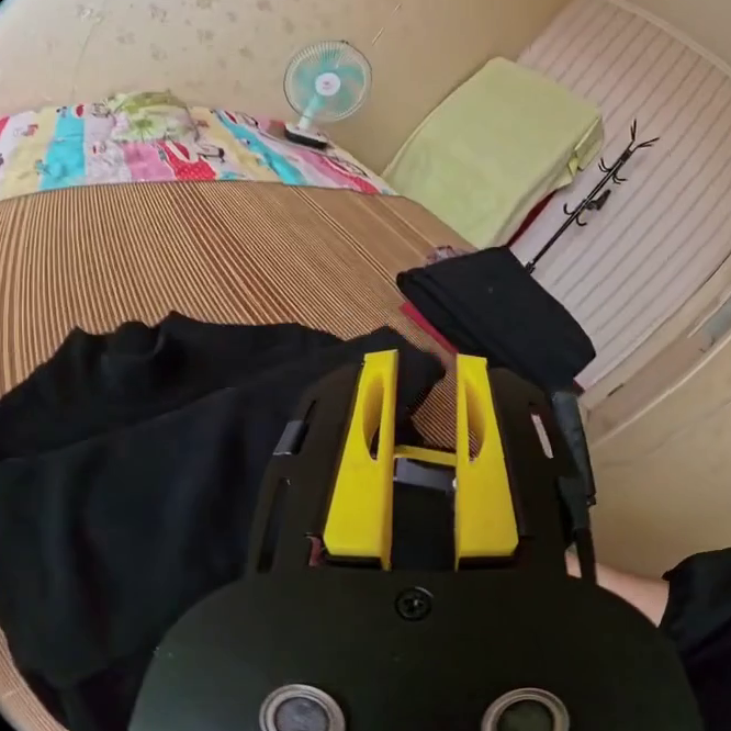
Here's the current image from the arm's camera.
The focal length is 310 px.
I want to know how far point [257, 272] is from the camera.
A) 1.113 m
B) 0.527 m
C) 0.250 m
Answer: B) 0.527 m
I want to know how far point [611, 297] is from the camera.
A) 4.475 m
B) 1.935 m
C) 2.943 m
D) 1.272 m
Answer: B) 1.935 m
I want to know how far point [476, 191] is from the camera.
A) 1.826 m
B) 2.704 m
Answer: A) 1.826 m
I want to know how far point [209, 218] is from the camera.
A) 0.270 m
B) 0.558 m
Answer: B) 0.558 m
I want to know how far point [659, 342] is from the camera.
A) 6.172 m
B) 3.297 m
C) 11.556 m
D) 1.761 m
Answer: D) 1.761 m
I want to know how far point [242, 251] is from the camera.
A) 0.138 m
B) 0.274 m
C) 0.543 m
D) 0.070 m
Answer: C) 0.543 m
